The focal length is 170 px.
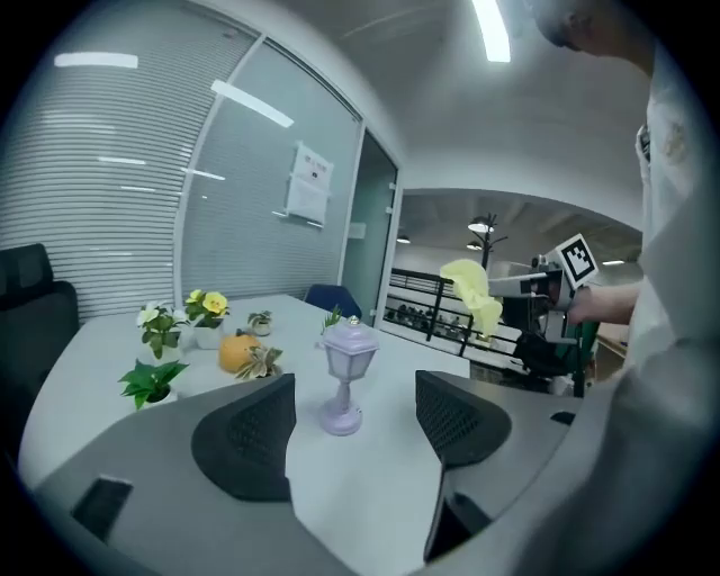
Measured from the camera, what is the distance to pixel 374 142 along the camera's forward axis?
1.508m

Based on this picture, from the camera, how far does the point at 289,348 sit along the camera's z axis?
0.446 meters

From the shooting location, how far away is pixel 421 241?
3.271m

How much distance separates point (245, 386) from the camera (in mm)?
63

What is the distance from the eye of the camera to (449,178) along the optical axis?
6.009ft

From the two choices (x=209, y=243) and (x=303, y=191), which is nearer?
(x=209, y=243)

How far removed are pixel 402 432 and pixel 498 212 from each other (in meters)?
3.225

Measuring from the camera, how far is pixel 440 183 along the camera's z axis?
1.900 meters

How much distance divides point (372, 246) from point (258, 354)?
2.122 meters

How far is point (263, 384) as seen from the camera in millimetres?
69

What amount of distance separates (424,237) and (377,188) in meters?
1.582

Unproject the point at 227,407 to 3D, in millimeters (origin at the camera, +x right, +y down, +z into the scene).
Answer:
(-47, 43, 44)

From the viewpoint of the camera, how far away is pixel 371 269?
2288 mm

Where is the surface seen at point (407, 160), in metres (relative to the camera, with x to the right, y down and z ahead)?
(0.712, -1.874, 2.087)

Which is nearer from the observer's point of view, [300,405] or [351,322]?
[351,322]

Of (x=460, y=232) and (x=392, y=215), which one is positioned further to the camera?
(x=460, y=232)

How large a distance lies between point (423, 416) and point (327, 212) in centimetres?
132.4

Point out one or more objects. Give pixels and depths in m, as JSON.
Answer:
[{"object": "lamp", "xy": [345, 377], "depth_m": 0.209}, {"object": "cloth", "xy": [475, 295], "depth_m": 0.224}]
